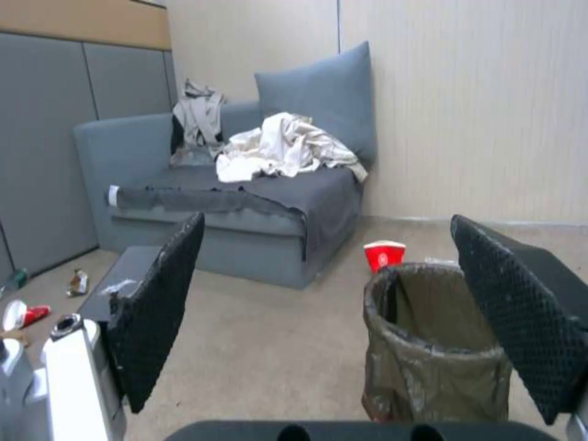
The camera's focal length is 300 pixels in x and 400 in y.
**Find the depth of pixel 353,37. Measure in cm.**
158.7

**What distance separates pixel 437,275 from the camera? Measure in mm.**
606

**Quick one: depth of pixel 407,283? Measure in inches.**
24.3

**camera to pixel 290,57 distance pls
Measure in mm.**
1743

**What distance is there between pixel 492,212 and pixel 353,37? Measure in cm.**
97.8

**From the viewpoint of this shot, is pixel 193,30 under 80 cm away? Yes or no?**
No

